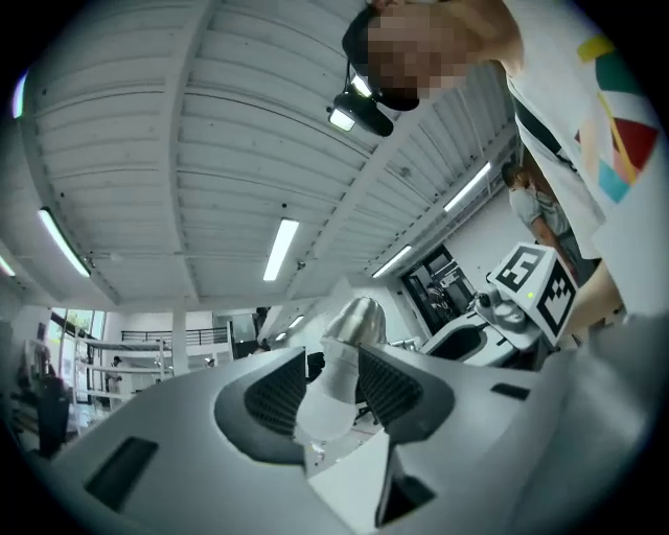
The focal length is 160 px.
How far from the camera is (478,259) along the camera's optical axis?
12.077ft

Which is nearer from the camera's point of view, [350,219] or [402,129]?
[402,129]

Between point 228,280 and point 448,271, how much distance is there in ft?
19.644

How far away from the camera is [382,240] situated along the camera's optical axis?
352.1 cm

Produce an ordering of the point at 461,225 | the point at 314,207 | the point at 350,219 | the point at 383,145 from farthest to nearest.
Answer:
the point at 461,225 → the point at 350,219 → the point at 314,207 → the point at 383,145

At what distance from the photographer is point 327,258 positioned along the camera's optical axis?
131.14 inches

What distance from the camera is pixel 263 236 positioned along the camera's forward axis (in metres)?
2.202

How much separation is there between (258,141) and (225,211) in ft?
2.995

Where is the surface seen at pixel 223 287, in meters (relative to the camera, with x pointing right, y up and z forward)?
(-2.261, -0.410, 2.811)

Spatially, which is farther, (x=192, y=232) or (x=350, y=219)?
(x=350, y=219)

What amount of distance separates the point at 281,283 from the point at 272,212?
1960 mm

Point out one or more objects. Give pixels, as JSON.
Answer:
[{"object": "bulb", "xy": [322, 409]}]

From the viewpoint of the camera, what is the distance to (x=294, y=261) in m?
2.990

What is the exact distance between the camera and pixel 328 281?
4.281 m

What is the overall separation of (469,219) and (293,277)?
5.245m

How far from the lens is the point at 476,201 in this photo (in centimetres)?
321.1

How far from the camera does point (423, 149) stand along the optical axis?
1.794 m

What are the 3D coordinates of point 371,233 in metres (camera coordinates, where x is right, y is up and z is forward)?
(0.758, 0.701, 3.133)
